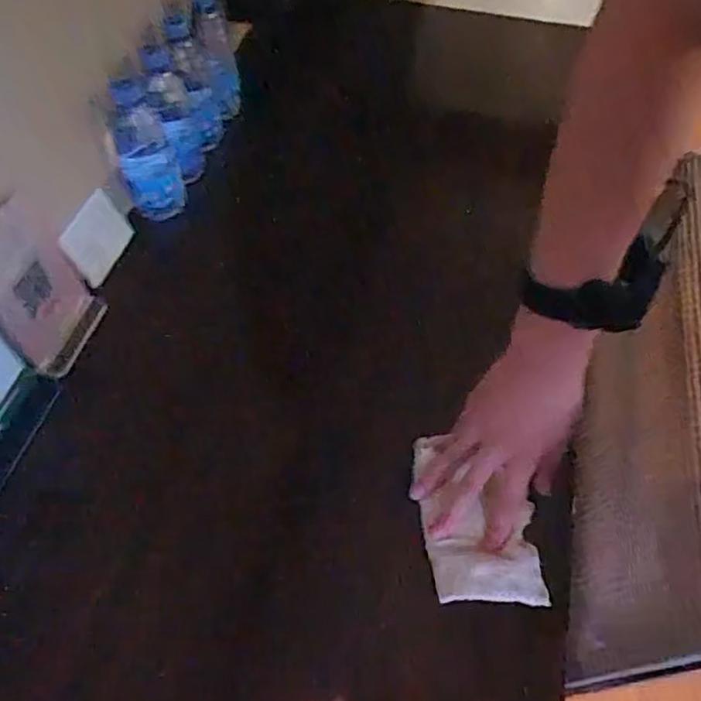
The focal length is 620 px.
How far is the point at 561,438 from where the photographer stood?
490 mm

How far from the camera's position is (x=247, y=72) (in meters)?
0.86

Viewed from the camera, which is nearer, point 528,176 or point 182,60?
point 182,60

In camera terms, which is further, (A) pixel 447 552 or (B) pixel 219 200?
(B) pixel 219 200

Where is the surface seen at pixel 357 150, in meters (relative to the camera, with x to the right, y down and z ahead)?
(0.011, -0.308, 0.950)

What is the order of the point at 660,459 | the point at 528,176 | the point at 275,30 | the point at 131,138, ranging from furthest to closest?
the point at 528,176 → the point at 275,30 → the point at 131,138 → the point at 660,459

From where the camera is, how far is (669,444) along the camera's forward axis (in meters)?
0.47

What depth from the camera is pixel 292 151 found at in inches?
36.43

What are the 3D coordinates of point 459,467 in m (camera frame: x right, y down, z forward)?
(0.092, 0.100, 0.524)

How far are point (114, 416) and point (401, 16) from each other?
781mm

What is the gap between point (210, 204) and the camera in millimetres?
789

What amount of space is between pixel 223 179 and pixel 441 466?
1.624 feet

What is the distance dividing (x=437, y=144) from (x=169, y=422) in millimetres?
581

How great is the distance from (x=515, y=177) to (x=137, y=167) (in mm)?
622

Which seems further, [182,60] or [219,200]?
[219,200]

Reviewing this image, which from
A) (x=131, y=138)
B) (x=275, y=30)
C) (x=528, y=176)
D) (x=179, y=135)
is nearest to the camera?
(x=131, y=138)

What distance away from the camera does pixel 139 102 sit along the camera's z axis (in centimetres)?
66.4

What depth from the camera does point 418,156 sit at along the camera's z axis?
37.52 inches

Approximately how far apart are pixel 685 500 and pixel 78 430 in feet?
1.83

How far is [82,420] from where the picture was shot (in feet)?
2.08

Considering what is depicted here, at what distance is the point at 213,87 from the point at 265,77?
5.35 inches

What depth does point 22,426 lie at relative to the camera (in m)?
0.60

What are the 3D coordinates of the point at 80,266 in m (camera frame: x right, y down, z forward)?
(-0.289, -0.090, 0.660)
